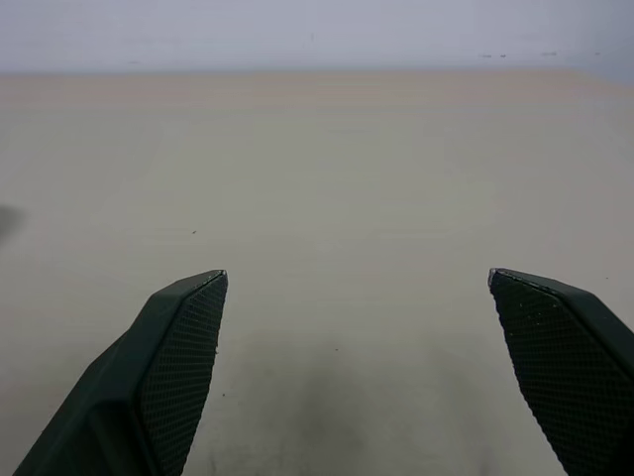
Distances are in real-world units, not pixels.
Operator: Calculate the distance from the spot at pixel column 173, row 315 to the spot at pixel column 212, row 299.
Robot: 2.1 cm
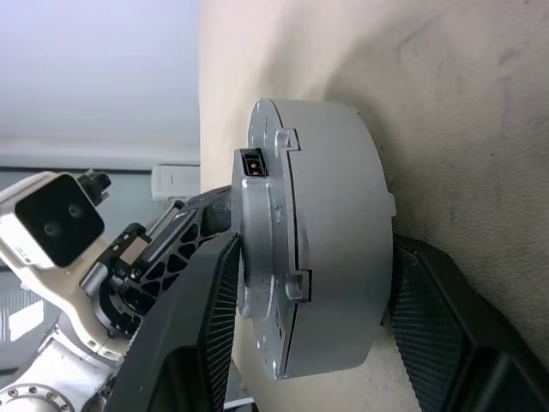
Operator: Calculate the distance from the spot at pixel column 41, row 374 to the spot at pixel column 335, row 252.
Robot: 22.1 cm
